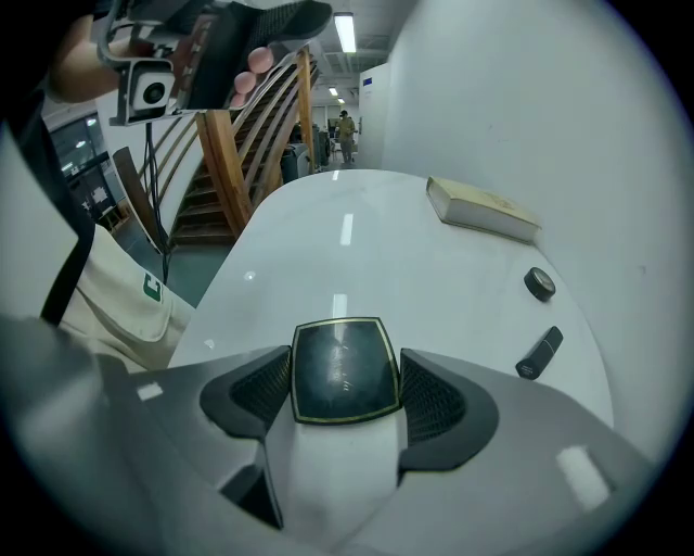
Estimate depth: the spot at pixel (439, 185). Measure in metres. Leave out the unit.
0.277

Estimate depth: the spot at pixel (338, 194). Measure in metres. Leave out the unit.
0.333

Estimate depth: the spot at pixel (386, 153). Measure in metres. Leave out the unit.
2.050

